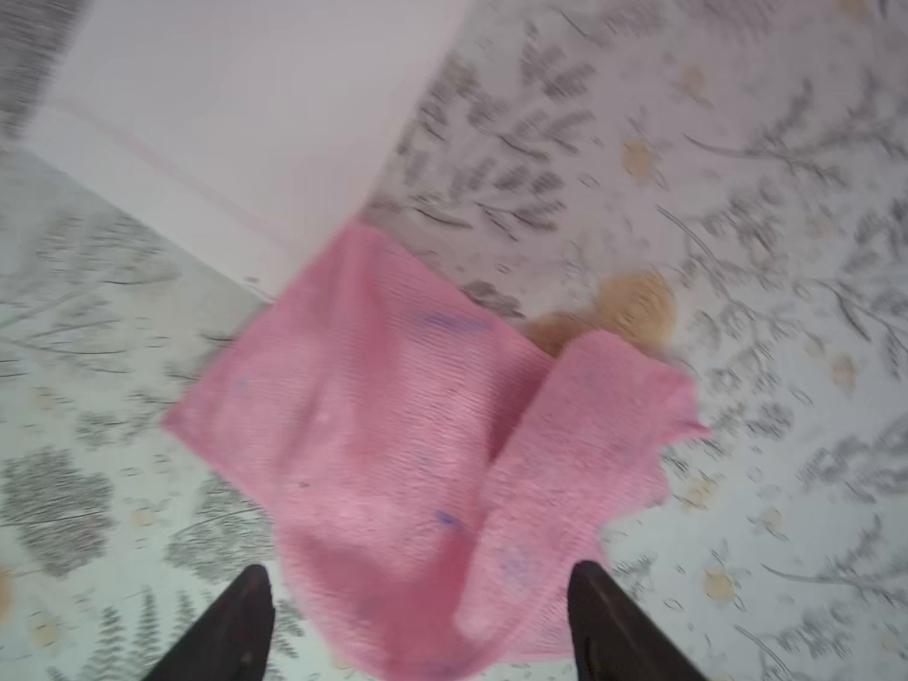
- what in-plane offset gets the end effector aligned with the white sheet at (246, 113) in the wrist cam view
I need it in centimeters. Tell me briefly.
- It needs 8.6 cm to the left and 10.0 cm up.
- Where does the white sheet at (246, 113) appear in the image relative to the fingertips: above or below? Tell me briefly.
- The white sheet at (246, 113) appears above the fingertips in the image.
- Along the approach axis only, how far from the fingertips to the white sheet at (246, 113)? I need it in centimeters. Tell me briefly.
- Roughly 16.4 cm ahead of the tips.
